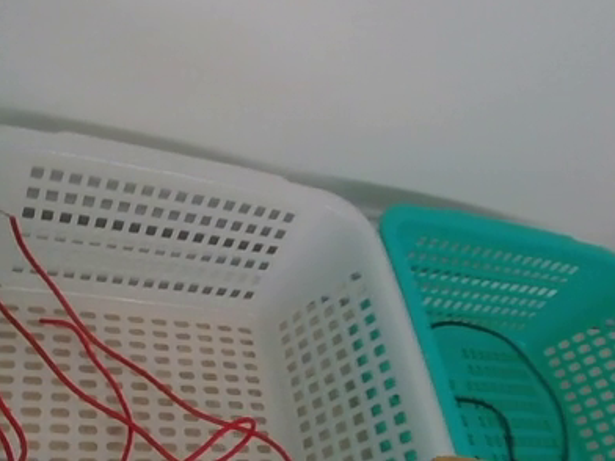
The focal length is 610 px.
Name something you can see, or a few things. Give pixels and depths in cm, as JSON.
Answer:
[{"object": "white basket", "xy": [127, 152], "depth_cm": 33.9}]

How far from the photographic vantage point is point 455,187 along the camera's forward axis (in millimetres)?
557

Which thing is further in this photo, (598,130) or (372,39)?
(598,130)

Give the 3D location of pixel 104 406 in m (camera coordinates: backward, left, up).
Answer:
(-0.329, 0.114, -0.099)

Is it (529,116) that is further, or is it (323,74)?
(529,116)

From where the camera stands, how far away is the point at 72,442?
0.32 m

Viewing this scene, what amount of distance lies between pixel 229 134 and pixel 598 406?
371mm

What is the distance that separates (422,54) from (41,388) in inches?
12.68

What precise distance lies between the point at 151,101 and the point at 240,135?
0.238 ft

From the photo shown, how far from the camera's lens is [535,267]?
0.52 m

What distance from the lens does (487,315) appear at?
0.55 meters

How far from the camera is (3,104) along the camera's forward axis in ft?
1.27

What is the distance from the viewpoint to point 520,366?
554 mm

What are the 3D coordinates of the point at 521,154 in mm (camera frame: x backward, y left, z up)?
(-535, -175, 62)

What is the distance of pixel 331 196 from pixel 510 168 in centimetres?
21.5

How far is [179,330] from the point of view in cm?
40.0

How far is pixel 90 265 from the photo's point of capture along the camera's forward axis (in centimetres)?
36.8

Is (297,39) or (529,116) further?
(529,116)
